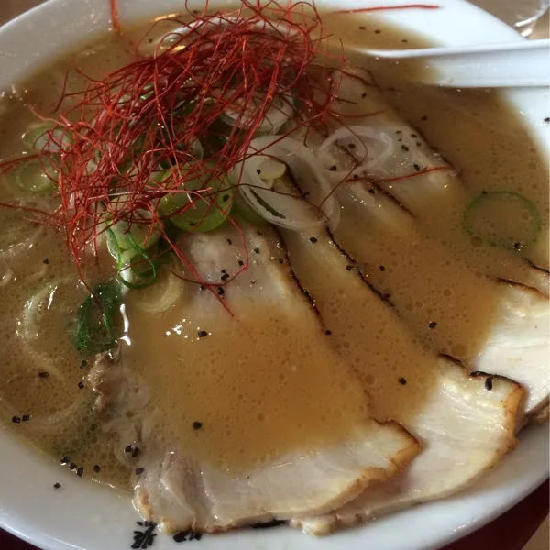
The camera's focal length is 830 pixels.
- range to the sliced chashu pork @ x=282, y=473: 219 millimeters.
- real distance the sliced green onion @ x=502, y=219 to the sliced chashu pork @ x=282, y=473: 108 millimeters.
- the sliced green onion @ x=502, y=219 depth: 261 millimeters.
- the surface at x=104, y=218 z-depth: 255 millimeters.
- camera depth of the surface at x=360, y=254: 255 millimeters.
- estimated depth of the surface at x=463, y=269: 251 millimeters.
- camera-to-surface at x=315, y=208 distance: 256 millimeters.
